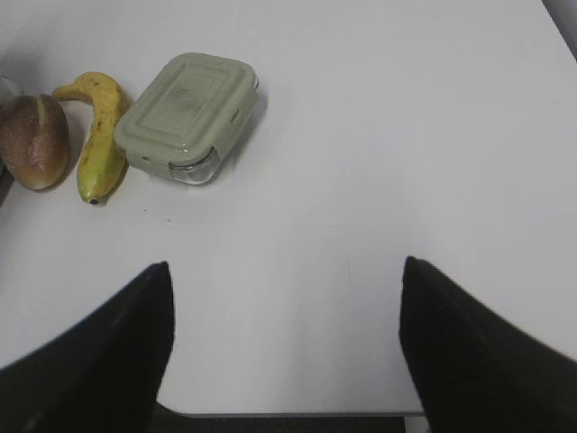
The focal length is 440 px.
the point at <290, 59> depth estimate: 547 mm.
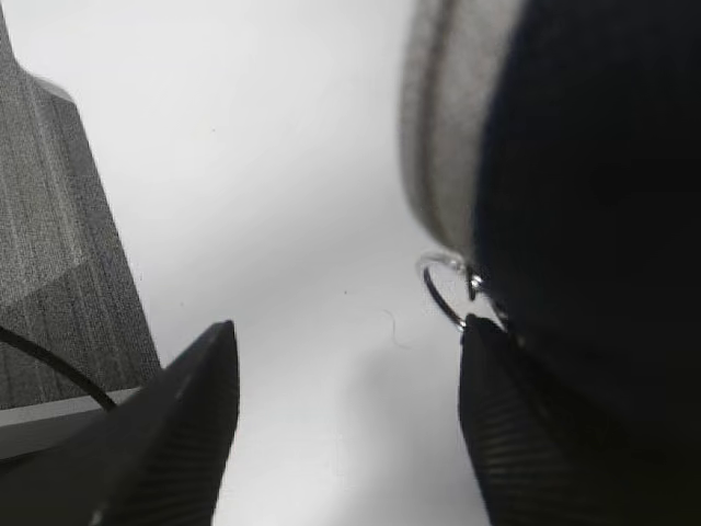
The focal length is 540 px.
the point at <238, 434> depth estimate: 189 mm.
